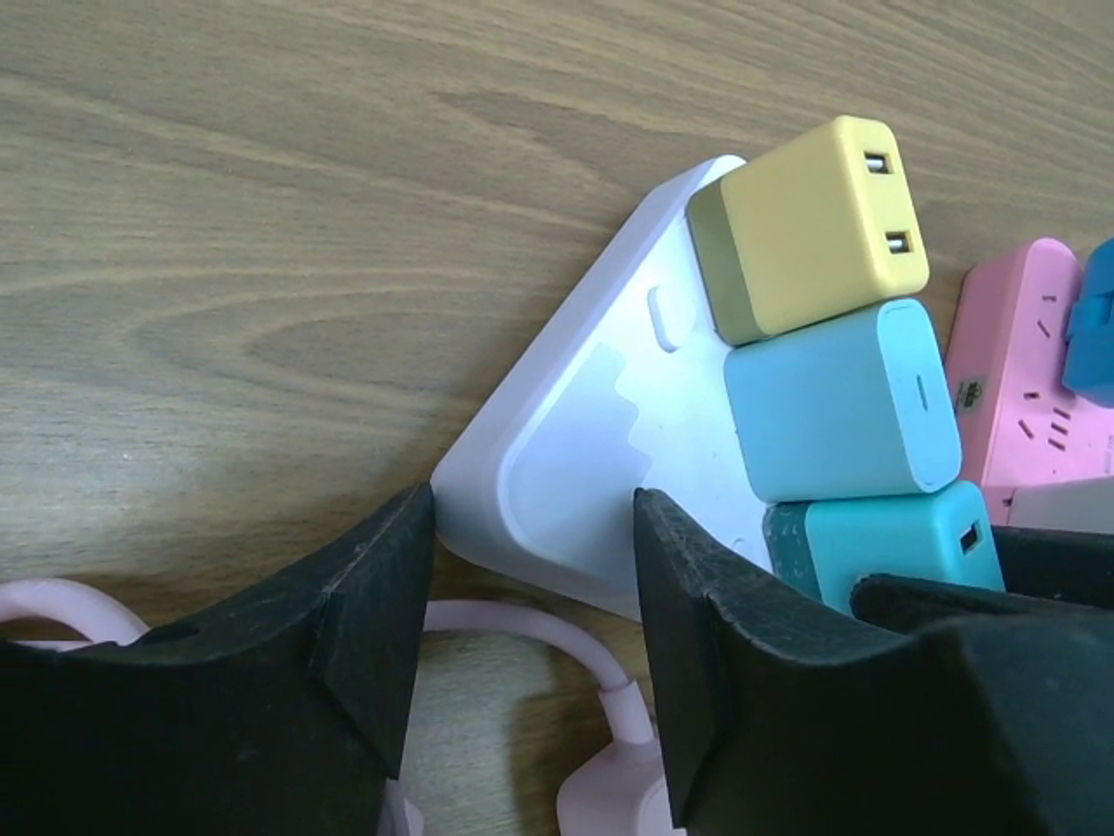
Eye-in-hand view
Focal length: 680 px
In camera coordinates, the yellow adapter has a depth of 0.151 metres.
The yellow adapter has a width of 0.048 metres.
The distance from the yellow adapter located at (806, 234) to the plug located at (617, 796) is 0.134 metres.
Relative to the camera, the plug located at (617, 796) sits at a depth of 0.155 metres.
